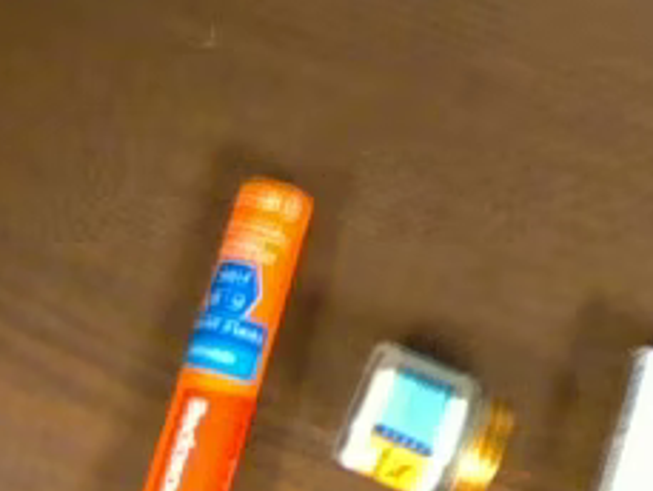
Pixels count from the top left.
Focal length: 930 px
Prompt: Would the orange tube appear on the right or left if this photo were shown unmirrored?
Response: Left

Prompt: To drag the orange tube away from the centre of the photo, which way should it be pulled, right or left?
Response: Left

